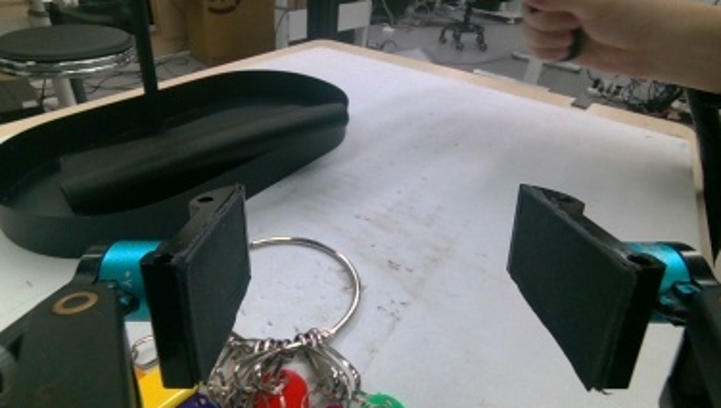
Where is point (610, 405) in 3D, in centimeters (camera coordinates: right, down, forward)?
(11.2, 9.0, 18.9)

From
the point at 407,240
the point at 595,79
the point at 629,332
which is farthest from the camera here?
the point at 595,79

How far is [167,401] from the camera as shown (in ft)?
0.519

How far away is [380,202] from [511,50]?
139.62 inches

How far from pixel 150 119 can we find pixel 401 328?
0.947ft

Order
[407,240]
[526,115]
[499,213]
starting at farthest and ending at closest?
[526,115] > [499,213] > [407,240]

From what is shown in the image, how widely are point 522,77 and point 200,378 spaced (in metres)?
3.065

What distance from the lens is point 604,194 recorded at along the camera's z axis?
347mm

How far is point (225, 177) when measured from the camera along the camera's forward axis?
10.43 inches

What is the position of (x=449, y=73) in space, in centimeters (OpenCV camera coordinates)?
(12.8, -18.9, 60.9)

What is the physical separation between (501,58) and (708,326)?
344.1cm

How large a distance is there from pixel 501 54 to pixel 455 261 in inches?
133.79

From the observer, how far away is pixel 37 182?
285 mm

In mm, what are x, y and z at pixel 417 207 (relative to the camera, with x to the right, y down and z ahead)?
(41, 3, 306)

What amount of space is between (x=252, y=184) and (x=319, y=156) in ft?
0.258

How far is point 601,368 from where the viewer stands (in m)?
0.076

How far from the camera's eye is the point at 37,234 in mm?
220

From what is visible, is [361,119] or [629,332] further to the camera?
[361,119]

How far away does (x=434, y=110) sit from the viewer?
47.0 centimetres

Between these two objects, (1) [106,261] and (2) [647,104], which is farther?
(2) [647,104]

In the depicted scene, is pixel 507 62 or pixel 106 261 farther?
pixel 507 62

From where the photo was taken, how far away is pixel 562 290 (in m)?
0.088

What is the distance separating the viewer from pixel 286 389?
168 mm
